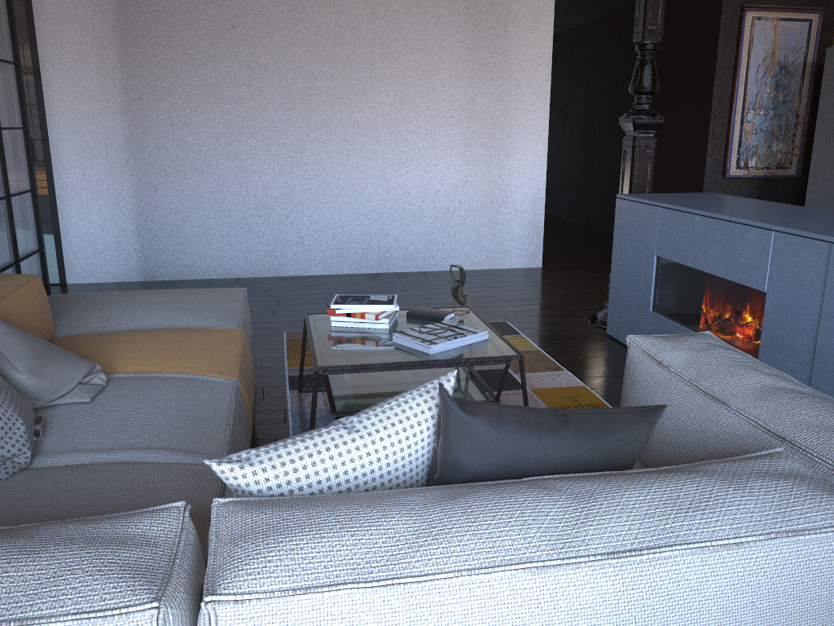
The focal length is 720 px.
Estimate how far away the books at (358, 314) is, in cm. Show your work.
Opposite edges: (326, 312), (396, 313)
Physical size ~ 29.2 cm
Apparent size = sqrt((396 - 326)**2 + (313 - 312)**2) = 70 px
Distance = focal length * physical size / apparent size = 720 * 29.2 / 70 = 300.3 cm
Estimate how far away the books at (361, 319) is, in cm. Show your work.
Opposite edges: (330, 322), (397, 319)
Physical size ~ 28.5 cm
Apparent size = sqrt((397 - 330)**2 + (322 - 319)**2) = 67 px
Distance = focal length * physical size / apparent size = 720 * 28.5 / 67 = 306.3 cm
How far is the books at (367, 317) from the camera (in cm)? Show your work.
Opposite edges: (330, 316), (395, 315)
Physical size ~ 27.9 cm
Apparent size = sqrt((395 - 330)**2 + (316 - 315)**2) = 65 px
Distance = focal length * physical size / apparent size = 720 * 27.9 / 65 = 309.0 cm
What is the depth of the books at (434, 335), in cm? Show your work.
Opposite edges: (397, 346), (487, 330)
Physical size ~ 35.4 cm
Apparent size = sqrt((487 - 397)**2 + (346 - 330)**2) = 91 px
Distance = focal length * physical size / apparent size = 720 * 35.4 / 91 = 280.1 cm
